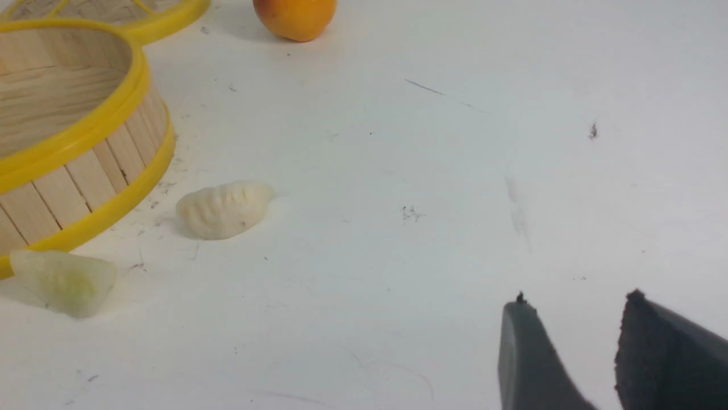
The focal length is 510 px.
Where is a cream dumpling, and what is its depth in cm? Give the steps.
Position in the image: (225, 208)
Endpoints: (180, 220), (270, 202)
Apparent size = sqrt((270 - 180)^2 + (220 - 202)^2) = 92 px
Actual size ≈ 5.5 cm
Depth = focal length * actual size / apparent size = 510 * 5.5 / 92 = 30.5 cm
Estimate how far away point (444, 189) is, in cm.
33.5
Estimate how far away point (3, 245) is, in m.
0.29
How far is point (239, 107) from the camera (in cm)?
42.4
